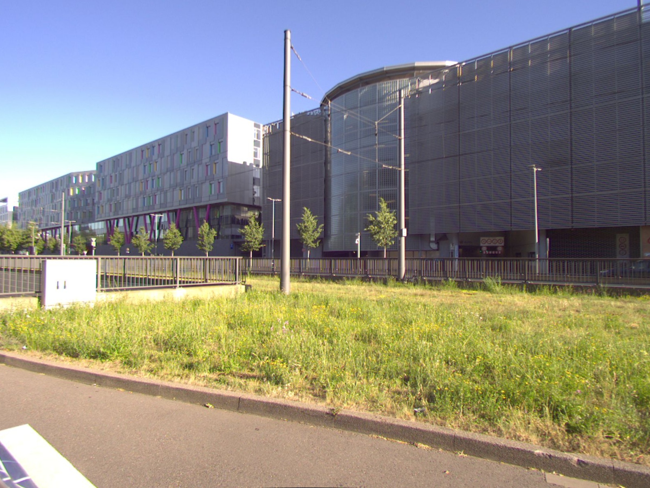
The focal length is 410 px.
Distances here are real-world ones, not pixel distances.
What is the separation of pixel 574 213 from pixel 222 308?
126 feet

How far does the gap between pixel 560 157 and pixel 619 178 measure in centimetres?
515

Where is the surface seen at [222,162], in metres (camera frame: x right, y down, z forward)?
(-19.24, -14.73, 74.91)

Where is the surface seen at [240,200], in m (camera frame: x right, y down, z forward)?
(-16.13, -8.13, 76.72)

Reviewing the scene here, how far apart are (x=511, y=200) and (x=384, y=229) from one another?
13983mm

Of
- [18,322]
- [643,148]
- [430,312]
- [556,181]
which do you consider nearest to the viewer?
[18,322]

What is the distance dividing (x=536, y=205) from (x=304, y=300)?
36.6 m

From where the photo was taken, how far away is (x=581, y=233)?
4033 cm

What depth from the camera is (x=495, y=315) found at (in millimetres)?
9056

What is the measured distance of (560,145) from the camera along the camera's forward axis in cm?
4085

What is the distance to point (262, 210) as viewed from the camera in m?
66.9

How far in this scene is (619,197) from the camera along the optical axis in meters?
36.8

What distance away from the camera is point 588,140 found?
38478 mm

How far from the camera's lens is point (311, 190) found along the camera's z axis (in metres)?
59.8

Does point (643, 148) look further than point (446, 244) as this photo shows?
No

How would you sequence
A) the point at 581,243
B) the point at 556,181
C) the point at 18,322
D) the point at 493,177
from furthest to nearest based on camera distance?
the point at 581,243 > the point at 493,177 > the point at 556,181 > the point at 18,322

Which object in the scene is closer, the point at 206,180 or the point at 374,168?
the point at 374,168

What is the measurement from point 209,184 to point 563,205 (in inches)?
2332

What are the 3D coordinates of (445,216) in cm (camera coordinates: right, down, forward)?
(1370, -304, 4683)

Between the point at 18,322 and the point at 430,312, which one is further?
the point at 430,312

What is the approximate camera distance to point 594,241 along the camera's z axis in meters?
44.6

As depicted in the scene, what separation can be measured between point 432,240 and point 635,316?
40.5 metres

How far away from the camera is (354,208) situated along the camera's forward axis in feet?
177
